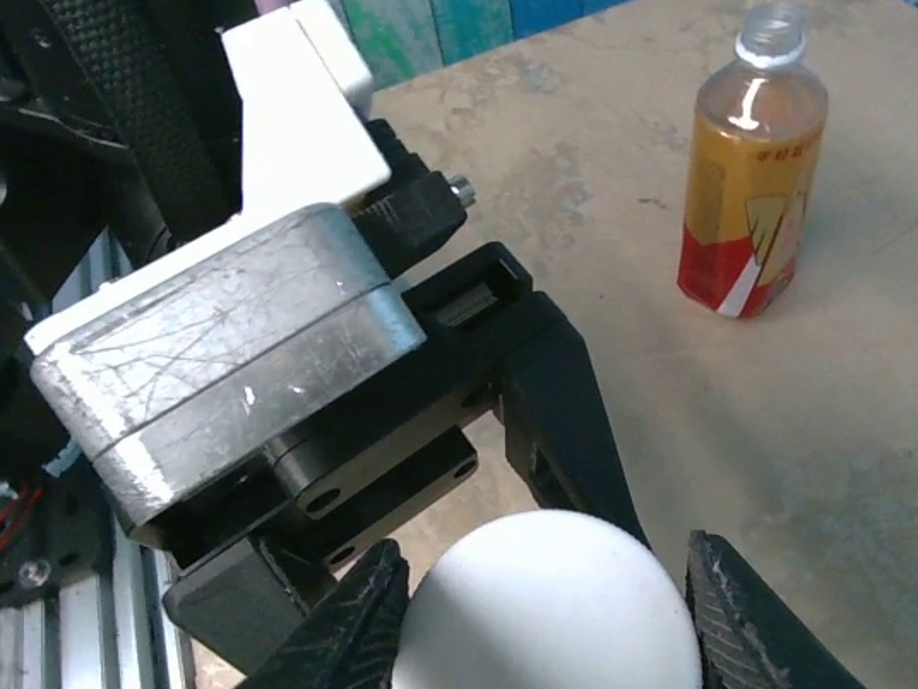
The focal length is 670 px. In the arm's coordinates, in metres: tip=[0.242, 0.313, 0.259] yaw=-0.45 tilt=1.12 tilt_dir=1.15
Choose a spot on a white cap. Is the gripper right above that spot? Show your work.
White cap: at (542, 657)
Spot straight below the gripper: (551, 572)
Error right in the picture: about 0.000 m
Error up in the picture: about -0.013 m
Picture right, in the arm's axes = (cos(yaw), sin(yaw)) = (cos(-0.45), sin(-0.45)) = (0.900, -0.435)
Picture up, in the arm's axes = (-sin(yaw), cos(yaw)) = (0.435, 0.900)
Move = error right * picture right + error up * picture up = 0.000 * (0.900, -0.435) + (-0.013) * (0.435, 0.900) = (-0.006, -0.012) m
Target = tip + move = (0.242, 0.313) + (-0.006, -0.012) = (0.236, 0.301) m
Length of the move = sqrt((-0.006)^2 + (-0.012)^2) = 0.013 m
Lined up (within 0.02 m)? 0.013 < 0.02, so yes
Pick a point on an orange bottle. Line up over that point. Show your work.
Orange bottle: at (754, 160)
Spot straight below the gripper: (551, 572)
Error right in the picture: about 0.093 m
Error up in the picture: about 0.236 m
Picture right, in the arm's axes = (cos(yaw), sin(yaw)) = (cos(-0.45), sin(-0.45)) = (0.900, -0.435)
Picture up, in the arm's axes = (-sin(yaw), cos(yaw)) = (0.435, 0.900)
Move = error right * picture right + error up * picture up = 0.093 * (0.900, -0.435) + 0.236 * (0.435, 0.900) = (0.186, 0.172) m
Target = tip + move = (0.242, 0.313) + (0.186, 0.172) = (0.428, 0.485) m
Length of the move = sqrt(0.186^2 + 0.172^2) = 0.253 m
Lined up to begin with (within 0.02 m)? 0.253 >= 0.02, so no
